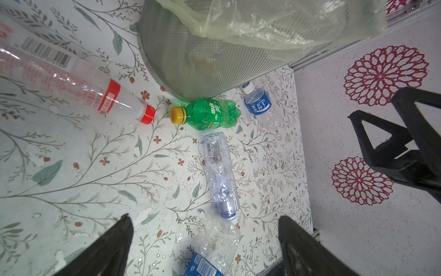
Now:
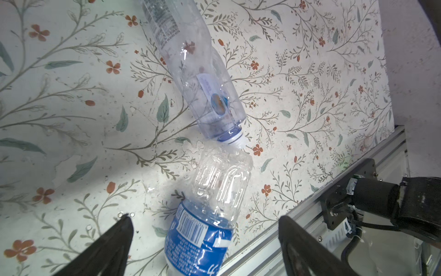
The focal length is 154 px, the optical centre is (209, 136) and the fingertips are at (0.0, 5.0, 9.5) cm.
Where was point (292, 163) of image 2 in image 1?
[254, 242]
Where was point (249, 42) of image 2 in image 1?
[242, 160]
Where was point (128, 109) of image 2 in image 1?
[181, 186]
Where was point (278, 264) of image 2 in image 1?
out of view
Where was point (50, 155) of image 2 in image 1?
[139, 204]
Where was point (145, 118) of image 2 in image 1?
[187, 193]
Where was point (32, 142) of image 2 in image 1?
[133, 195]
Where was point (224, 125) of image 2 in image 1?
[224, 207]
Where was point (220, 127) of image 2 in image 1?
[221, 207]
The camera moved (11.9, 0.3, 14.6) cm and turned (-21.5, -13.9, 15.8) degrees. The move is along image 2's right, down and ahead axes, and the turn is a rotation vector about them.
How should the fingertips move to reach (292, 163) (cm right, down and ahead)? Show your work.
Same point in image 1: (254, 242)
Lens distortion: small, but non-square pixels can throw off triangulation
Depth: about 27.0 cm
Right of the camera: about 14.6 cm
Down from the camera: about 4.4 cm
From the fingertips = (right, down, depth) - fingertips = (14.6, 4.4, 27.0) - (0.0, 5.0, 9.5) = (14.6, -0.6, 17.5) cm
If I closed now, would that point be between the fingertips? no
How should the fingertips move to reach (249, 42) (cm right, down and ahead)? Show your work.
Same point in image 1: (242, 160)
Lens distortion: small, but non-square pixels can throw off triangulation
Depth: about 23.0 cm
Right of the camera: about 6.0 cm
Down from the camera: about -13.2 cm
From the fingertips = (right, down, depth) - fingertips = (6.0, -13.2, 23.0) - (0.0, 5.0, 9.5) = (6.0, -18.2, 13.5) cm
If I closed now, would that point be between the fingertips? no
